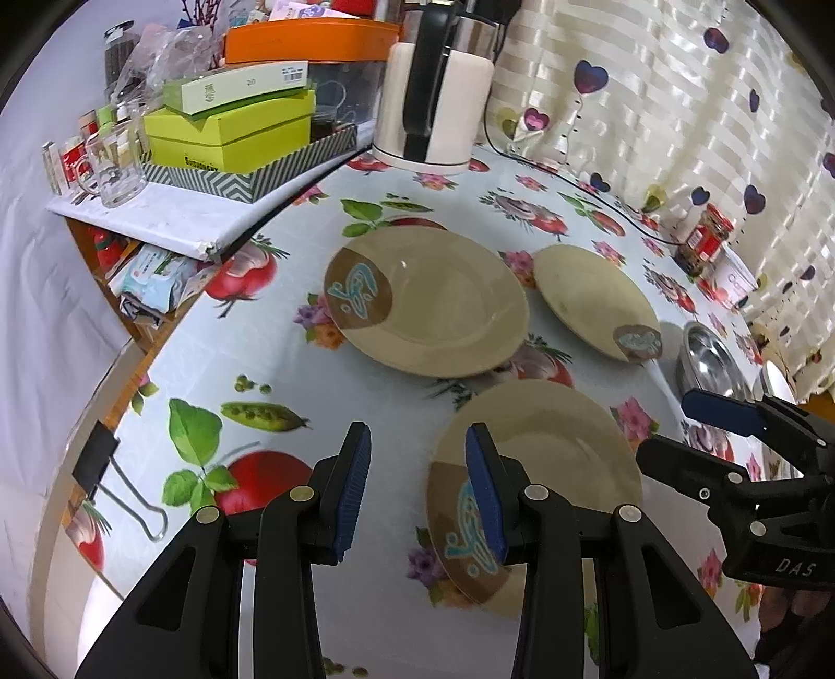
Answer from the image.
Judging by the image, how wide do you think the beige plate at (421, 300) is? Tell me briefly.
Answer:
5.8 in
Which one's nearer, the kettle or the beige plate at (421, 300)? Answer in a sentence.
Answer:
The beige plate is nearer the lens.
